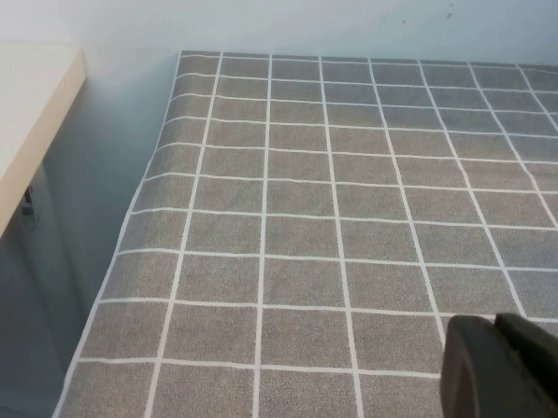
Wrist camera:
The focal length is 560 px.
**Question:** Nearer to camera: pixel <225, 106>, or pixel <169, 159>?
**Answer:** pixel <169, 159>

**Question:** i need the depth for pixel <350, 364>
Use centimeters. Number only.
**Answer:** 29.0

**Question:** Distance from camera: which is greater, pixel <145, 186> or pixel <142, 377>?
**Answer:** pixel <145, 186>

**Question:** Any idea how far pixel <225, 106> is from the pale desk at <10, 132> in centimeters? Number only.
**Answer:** 17.5

